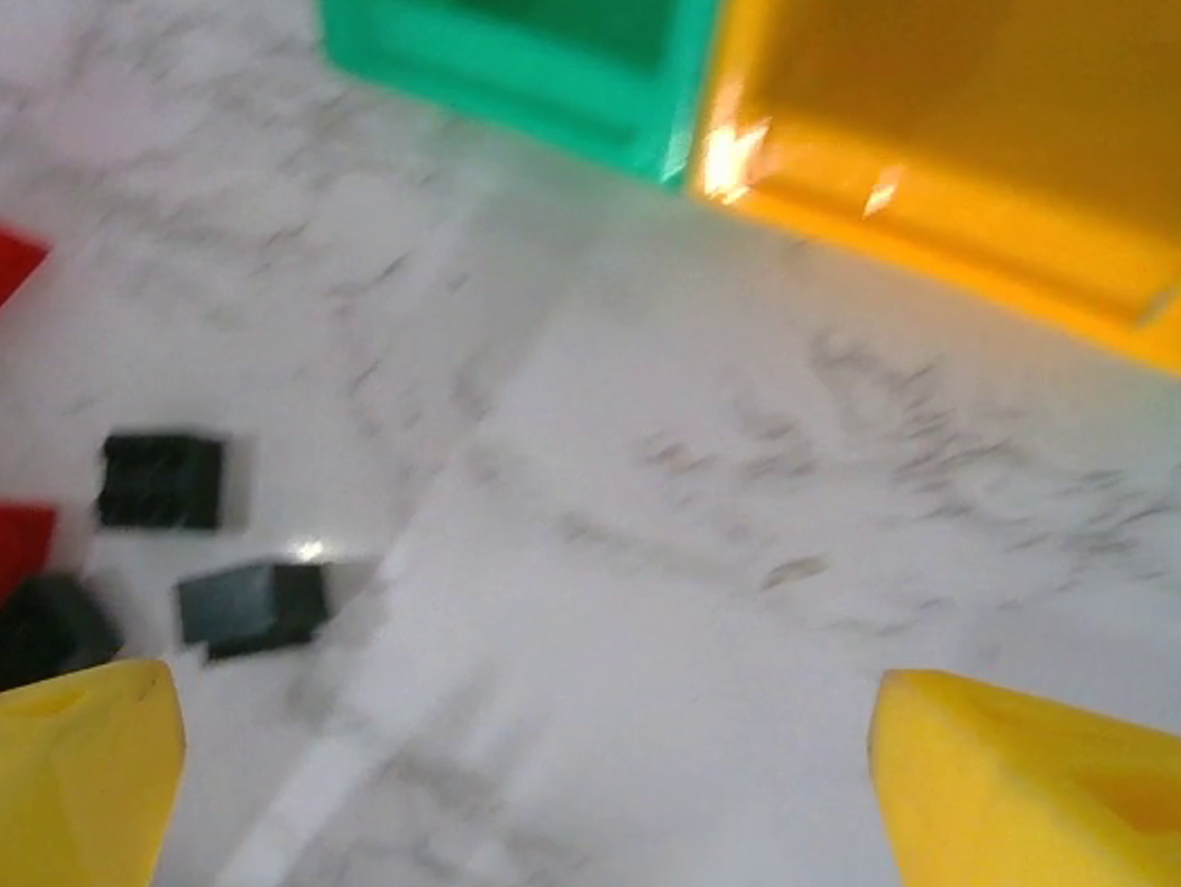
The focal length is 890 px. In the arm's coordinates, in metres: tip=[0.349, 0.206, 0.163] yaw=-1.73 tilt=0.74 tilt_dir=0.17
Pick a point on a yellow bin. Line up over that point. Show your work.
Yellow bin: pixel (977, 66)
Spot straight below the gripper: (693, 650)
Offset right in the image ≈ 0.085 m
Offset up in the image ≈ 0.150 m
Image right, in the arm's axes = (cos(yaw), sin(yaw)) = (cos(-1.73), sin(-1.73)) = (-0.159, -0.987)
Image up, in the arm's axes = (-sin(yaw), cos(yaw)) = (0.987, -0.159)
Move = offset right × image right + offset up × image up = 0.085 × (-0.159, -0.987) + 0.150 × (0.987, -0.159) = (0.135, -0.108) m
Target = tip + move = (0.349, 0.206) + (0.135, -0.108) = (0.484, 0.098) m
Distance to move = √(0.135² + (-0.108)²) = 0.173 m
Already lined up (within 0.02 m)? 0.173 ≥ 0.02, so no
